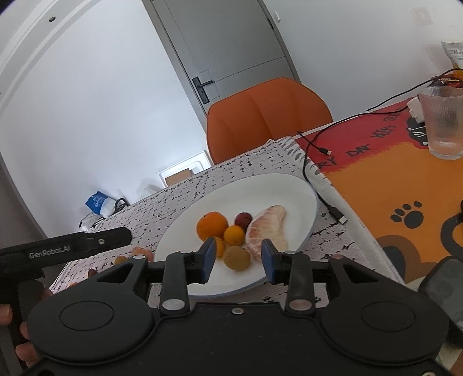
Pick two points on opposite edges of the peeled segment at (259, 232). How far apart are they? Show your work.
Actual size ≈ 4.0 cm
Endpoints: (246, 233), (282, 232)
Size in the image = √((282 - 246)² + (233 - 232)²) = 36 px
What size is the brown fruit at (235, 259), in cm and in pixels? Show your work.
Actual size ≈ 2.4 cm
Endpoints: (231, 269), (242, 248)
Size in the image = √((242 - 231)² + (269 - 248)²) = 24 px
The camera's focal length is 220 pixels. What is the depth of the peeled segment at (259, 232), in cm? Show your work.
Depth = focal length × actual size / size in the image = 220 × 4.0 / 36 = 24.4 cm
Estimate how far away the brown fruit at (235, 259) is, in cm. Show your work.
Depth = focal length × actual size / size in the image = 220 × 2.4 / 24 = 22.0 cm
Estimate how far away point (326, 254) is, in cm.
19.3
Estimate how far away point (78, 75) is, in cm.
137.5
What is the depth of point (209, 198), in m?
0.335
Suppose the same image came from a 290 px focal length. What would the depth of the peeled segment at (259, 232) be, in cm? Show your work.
Depth = focal length × actual size / size in the image = 290 × 4.0 / 36 = 32.2 cm
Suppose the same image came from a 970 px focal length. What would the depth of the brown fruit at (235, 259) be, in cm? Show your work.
Depth = focal length × actual size / size in the image = 970 × 2.4 / 24 = 97.0 cm
